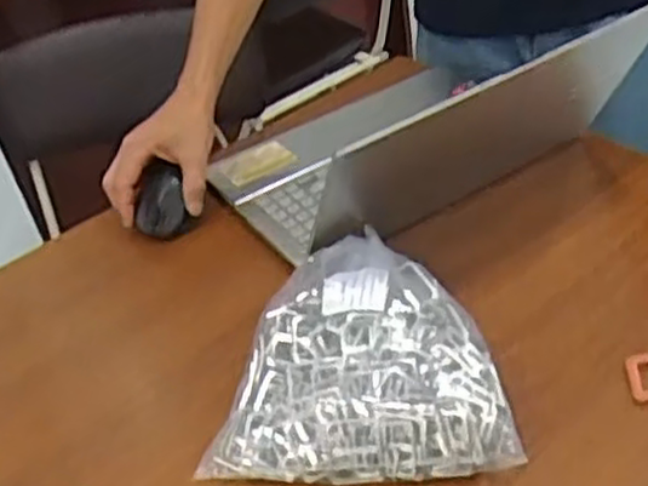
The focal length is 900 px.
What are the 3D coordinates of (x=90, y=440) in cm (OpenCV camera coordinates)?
(-18.5, 15.7, 72.6)

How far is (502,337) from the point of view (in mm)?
729

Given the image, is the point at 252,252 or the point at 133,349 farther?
the point at 252,252

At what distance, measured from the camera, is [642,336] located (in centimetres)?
71.5

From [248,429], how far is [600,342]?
289 millimetres

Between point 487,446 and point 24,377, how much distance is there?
397 mm

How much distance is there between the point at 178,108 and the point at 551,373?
45.0cm

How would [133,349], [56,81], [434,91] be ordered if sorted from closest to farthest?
[133,349] < [434,91] < [56,81]

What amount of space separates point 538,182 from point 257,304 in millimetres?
309

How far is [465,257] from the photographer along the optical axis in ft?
2.67

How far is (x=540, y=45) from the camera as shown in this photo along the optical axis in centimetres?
104.5

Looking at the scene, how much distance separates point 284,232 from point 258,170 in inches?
4.60

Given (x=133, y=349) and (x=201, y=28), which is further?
(x=201, y=28)

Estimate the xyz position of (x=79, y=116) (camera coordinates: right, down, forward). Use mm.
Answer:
(-340, -176, 1270)

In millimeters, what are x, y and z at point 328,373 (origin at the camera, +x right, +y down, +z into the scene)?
(4, 97, 668)

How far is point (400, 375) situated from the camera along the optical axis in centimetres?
65.8

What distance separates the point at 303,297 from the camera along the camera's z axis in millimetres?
725

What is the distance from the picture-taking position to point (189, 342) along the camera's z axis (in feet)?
2.61

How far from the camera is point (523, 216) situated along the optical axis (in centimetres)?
85.7

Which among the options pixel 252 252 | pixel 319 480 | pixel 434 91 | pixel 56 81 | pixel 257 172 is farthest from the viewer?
pixel 56 81

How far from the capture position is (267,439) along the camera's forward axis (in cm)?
66.2

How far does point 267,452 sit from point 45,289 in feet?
1.03

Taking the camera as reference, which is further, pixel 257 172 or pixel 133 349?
pixel 257 172
